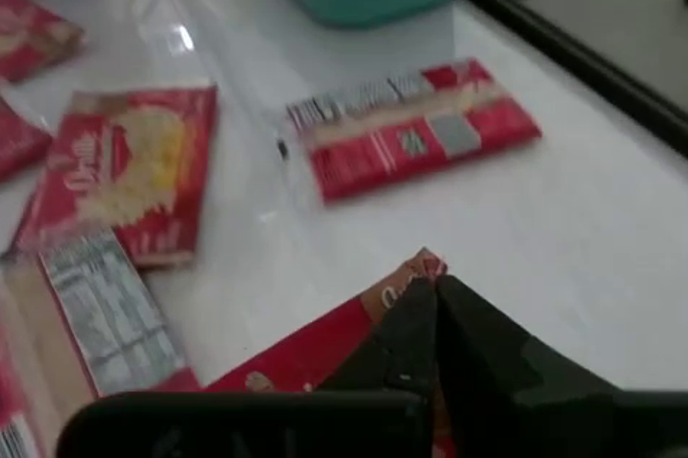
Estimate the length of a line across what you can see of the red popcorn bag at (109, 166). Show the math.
Real span ≈ 10.7 cm
Endpoints: (48, 157), (204, 181)
Span in pixels = sqrt((204 - 48)^2 + (181 - 157)^2) = 158 px
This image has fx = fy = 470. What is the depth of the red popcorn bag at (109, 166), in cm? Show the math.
Distance from the camera = focal length * real span / span in pixels = 470 * 10.7 / 158 = 31.8 cm
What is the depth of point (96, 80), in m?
0.386
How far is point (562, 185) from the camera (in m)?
0.307
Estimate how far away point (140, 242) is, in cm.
26.7
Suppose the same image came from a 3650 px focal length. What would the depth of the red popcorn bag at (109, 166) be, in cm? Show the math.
Distance from the camera = focal length * real span / span in pixels = 3650 * 10.7 / 158 = 247.2 cm
